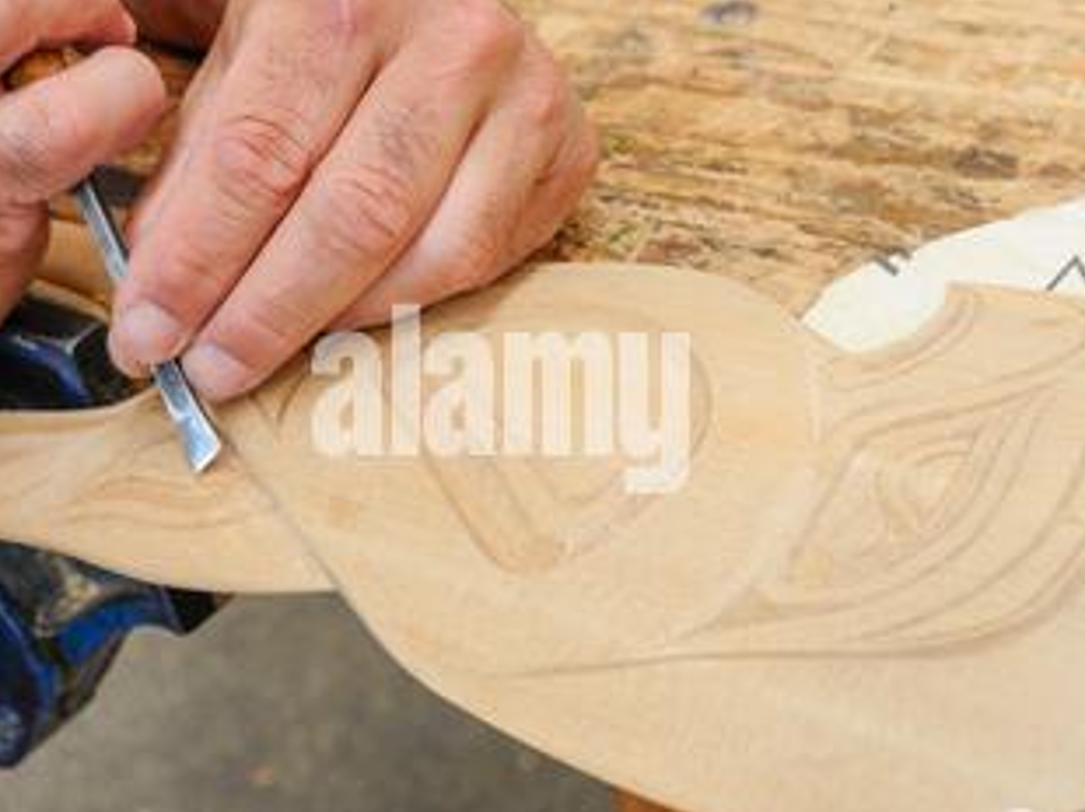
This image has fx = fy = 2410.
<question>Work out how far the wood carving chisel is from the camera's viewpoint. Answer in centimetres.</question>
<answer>Approximately 51.9 centimetres.</answer>
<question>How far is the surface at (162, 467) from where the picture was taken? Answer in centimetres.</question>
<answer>Roughly 51.4 centimetres from the viewpoint.</answer>
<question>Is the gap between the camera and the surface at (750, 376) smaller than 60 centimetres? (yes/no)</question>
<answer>Yes.</answer>
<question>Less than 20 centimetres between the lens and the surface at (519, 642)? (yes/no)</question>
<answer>No.</answer>
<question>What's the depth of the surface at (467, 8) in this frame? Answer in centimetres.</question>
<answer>52.6 centimetres from the camera.</answer>
